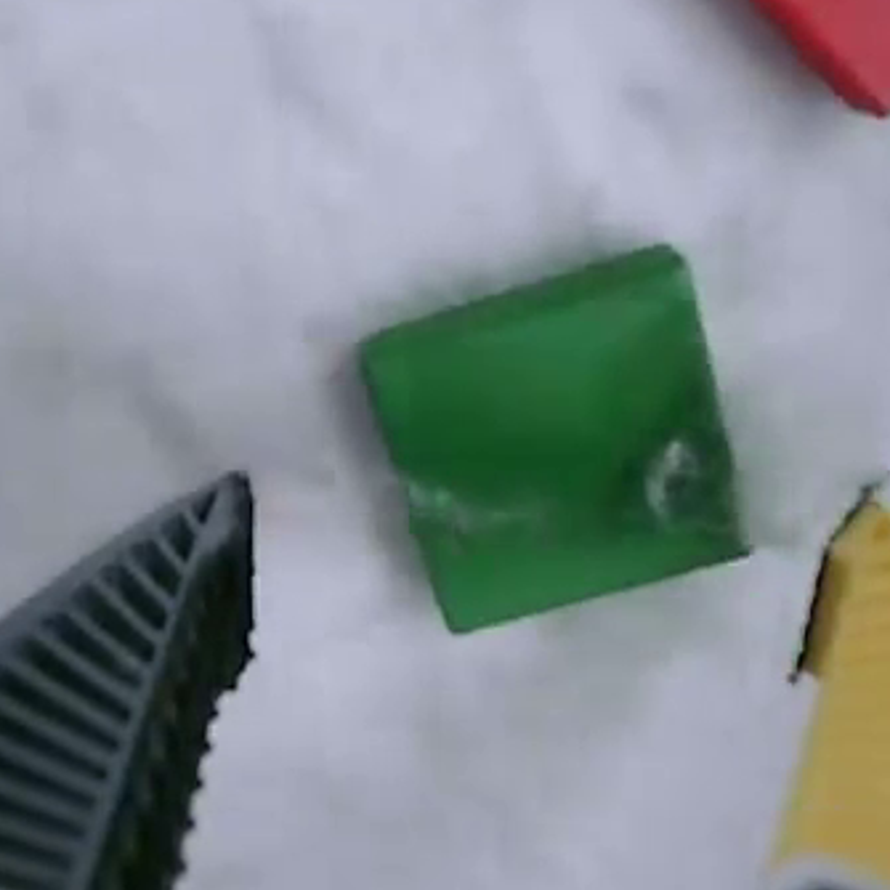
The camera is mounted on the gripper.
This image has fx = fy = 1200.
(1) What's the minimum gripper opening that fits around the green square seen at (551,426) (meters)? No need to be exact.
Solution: roughly 0.03 m
